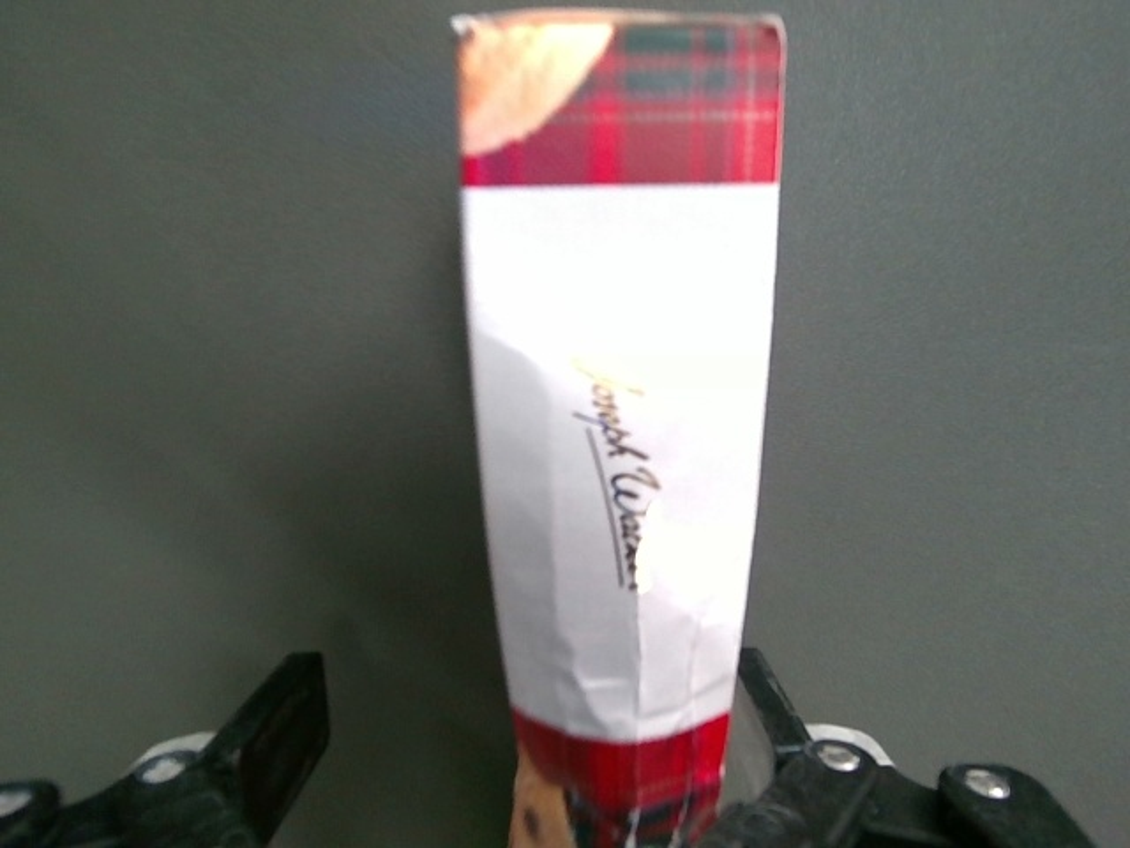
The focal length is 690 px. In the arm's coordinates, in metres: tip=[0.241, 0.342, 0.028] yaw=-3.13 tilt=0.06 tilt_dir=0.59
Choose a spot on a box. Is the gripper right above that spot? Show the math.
Box: at (618, 442)
Where the gripper would land: (519, 652)
Offset right in the picture: about 0.022 m
Offset up in the picture: about 0.064 m
Picture right, in the arm's axes = (cos(yaw), sin(yaw)) = (cos(-3.13), sin(-3.13)) = (-1.000, -0.012)
Picture up, in the arm's axes = (-sin(yaw), cos(yaw)) = (0.012, -1.000)
Move = offset right * picture right + offset up * picture up = 0.022 * (-1.000, -0.012) + 0.064 * (0.012, -1.000) = (-0.021, -0.064) m
Goal = tip + move = (0.241, 0.342) + (-0.021, -0.064) = (0.220, 0.278) m
Distance to move = sqrt((-0.021)^2 + (-0.064)^2) = 0.067 m
Lined up (within 0.02 m)? 0.067 >= 0.02, so no
